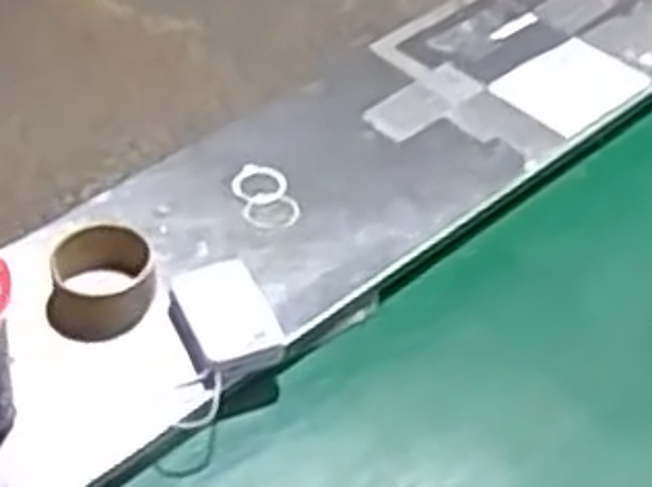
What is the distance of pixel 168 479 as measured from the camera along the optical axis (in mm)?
913

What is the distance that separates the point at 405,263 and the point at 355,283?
5.2cm

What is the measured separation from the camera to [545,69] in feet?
4.19

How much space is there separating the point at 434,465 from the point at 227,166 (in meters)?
0.34

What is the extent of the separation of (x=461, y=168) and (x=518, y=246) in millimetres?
92

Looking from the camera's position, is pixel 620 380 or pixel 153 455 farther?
pixel 620 380

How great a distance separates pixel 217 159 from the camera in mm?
1125

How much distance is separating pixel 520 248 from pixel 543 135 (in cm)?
14.3

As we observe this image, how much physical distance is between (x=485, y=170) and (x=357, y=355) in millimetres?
241

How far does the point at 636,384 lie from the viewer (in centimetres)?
102.1

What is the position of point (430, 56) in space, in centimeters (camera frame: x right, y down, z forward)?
(10.4, -18.8, 128.2)

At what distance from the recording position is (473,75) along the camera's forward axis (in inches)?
49.34

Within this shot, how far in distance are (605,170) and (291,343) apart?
38.3 cm

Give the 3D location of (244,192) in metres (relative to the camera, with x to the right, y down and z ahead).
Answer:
(-0.072, -0.045, 1.116)

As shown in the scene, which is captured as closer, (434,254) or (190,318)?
(190,318)

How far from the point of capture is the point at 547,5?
1.36m

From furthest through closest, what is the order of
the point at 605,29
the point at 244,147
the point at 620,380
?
the point at 605,29, the point at 244,147, the point at 620,380

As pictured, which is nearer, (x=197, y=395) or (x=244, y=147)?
(x=197, y=395)

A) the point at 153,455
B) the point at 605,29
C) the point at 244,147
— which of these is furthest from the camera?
the point at 605,29

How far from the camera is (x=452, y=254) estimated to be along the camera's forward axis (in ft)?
3.60

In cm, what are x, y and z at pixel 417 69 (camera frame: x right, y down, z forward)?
(8.9, -17.0, 124.7)

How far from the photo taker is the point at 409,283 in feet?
3.52

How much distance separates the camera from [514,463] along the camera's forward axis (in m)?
0.95
